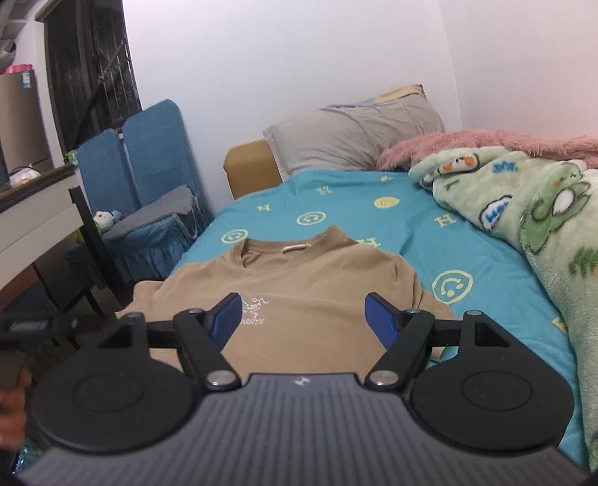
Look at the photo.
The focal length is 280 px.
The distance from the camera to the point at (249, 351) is 323 millimetres.
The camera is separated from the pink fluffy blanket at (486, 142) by 586 millimetres.
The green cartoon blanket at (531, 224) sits 316 millimetres from the camera.
